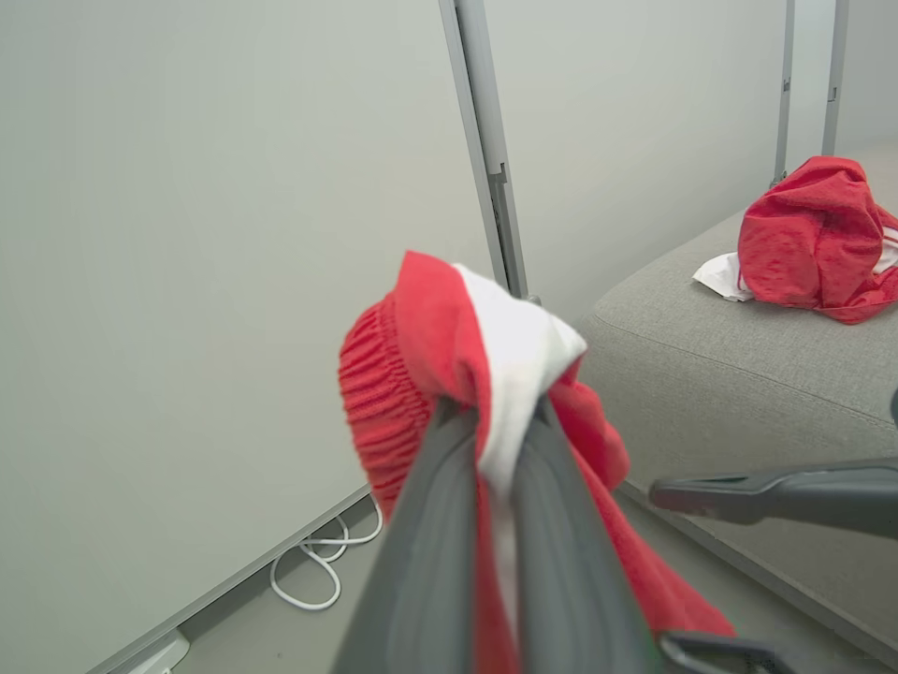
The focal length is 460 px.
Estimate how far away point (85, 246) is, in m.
0.462
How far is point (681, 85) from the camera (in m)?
1.011
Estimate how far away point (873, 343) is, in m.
0.402
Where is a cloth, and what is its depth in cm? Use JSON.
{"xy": [818, 254], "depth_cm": 43.2}
